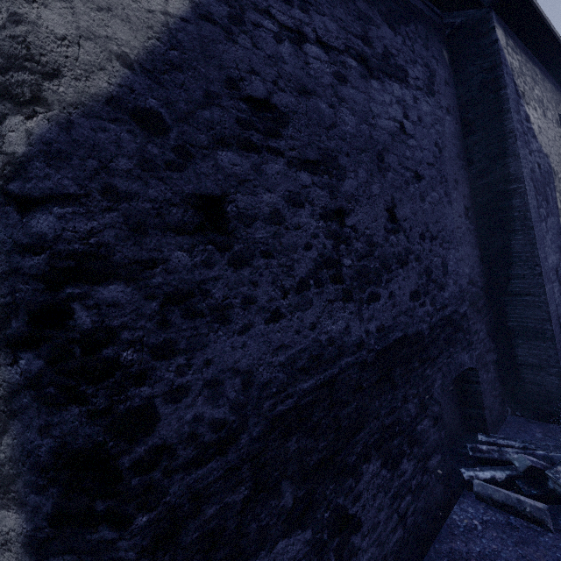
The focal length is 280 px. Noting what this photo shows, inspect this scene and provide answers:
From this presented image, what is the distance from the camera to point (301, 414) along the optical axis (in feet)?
7.41

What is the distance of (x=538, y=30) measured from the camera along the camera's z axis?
5.17m

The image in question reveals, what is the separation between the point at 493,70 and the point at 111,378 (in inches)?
262

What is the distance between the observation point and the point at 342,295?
2.69m

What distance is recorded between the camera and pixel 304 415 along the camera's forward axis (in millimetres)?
2275

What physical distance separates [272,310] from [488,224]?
4839mm

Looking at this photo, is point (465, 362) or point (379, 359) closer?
point (379, 359)

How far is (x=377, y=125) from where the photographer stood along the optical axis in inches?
132

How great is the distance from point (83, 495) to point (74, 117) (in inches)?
82.2

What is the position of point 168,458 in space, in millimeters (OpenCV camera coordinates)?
(-664, 1055, 1667)

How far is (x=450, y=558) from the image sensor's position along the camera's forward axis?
3055 mm

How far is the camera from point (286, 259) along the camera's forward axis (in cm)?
234

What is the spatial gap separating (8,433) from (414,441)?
3.58 meters

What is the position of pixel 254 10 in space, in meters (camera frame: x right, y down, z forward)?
(-0.22, -2.34, 2.44)

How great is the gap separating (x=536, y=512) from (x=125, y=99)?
5.58 m

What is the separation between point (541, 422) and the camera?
16.0ft

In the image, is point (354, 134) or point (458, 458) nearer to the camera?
point (354, 134)

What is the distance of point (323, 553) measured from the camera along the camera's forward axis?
2.24 m

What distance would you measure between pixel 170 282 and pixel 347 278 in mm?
1671

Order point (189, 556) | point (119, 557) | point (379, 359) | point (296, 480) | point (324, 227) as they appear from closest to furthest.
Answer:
point (119, 557) < point (189, 556) < point (296, 480) < point (324, 227) < point (379, 359)

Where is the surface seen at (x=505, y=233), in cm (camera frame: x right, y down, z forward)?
(385, -80, 481)

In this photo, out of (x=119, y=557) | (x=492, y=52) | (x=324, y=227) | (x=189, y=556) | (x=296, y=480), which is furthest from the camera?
(x=492, y=52)

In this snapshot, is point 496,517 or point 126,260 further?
point 496,517
